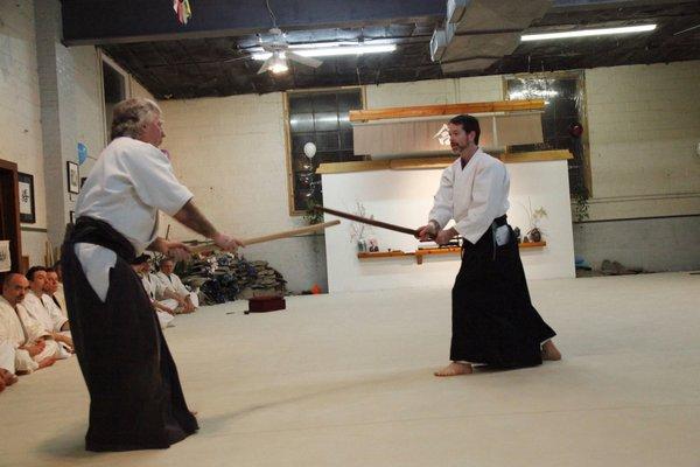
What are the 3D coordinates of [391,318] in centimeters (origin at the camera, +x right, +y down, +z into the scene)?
(41, 83, 594)

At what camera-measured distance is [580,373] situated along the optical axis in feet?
9.71

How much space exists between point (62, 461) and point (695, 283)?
7859 millimetres

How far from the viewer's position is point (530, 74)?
11.0 meters

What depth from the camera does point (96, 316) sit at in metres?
2.15

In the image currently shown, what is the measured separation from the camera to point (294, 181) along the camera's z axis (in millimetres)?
10977

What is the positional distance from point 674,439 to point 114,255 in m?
1.99

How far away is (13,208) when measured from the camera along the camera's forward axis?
218 inches

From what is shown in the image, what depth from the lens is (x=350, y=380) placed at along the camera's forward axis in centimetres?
318

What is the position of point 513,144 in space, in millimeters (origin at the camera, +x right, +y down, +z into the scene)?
(2658, -1447, 9844)

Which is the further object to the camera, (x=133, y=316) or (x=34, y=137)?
(x=34, y=137)

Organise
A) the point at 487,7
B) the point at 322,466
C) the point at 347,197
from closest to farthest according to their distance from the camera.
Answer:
the point at 322,466, the point at 487,7, the point at 347,197

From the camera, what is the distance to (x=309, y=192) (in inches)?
432

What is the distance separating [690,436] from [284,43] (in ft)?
20.0

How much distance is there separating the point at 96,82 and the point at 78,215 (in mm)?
6582

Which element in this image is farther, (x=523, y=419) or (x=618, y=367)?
(x=618, y=367)

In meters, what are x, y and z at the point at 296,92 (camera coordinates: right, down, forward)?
(-0.96, -2.54, 10.98)

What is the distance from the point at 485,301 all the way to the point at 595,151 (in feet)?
29.3

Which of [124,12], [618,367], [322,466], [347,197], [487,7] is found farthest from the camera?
[347,197]

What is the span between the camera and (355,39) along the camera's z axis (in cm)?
884

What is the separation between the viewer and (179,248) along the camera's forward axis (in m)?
2.50

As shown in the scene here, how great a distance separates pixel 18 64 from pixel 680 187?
10.4 meters
